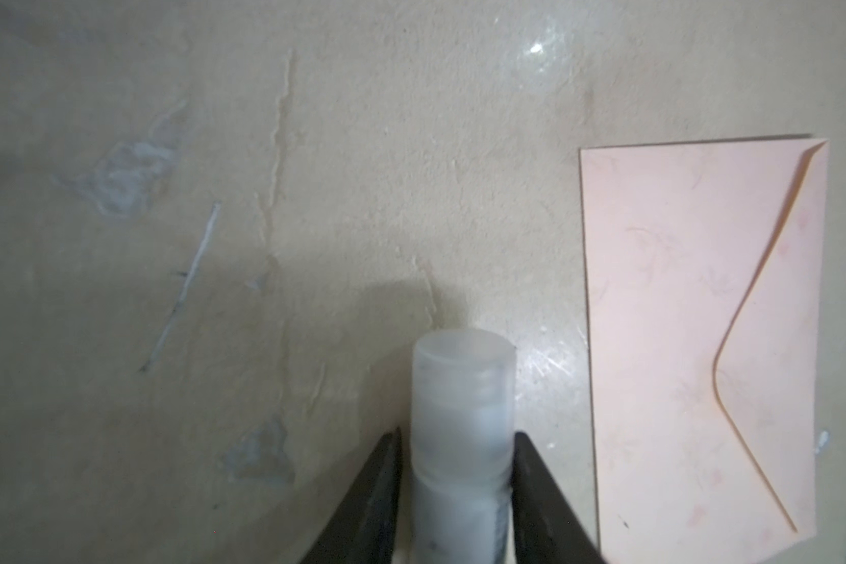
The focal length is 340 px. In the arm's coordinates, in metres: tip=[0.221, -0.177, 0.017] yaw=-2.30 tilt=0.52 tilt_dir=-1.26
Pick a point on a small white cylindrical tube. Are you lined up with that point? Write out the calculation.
Small white cylindrical tube: at (450, 513)
Where the gripper would land: (450, 455)
Offset right in the image ≈ -0.004 m
Offset up in the image ≈ -0.004 m
Image right, in the arm's axes = (cos(yaw), sin(yaw)) = (cos(-2.30), sin(-2.30)) = (-0.666, -0.746)
Image up, in the arm's axes = (-sin(yaw), cos(yaw)) = (0.746, -0.666)
Move = offset right × image right + offset up × image up = -0.004 × (-0.666, -0.746) + (-0.004) × (0.746, -0.666) = (0.000, 0.006) m
Goal = tip + move = (0.221, -0.177) + (0.000, 0.006) = (0.221, -0.171) m
Length of the move = √(0.000² + 0.006²) = 0.006 m
Lined up (within 0.02 m)? 0.006 < 0.02, so yes
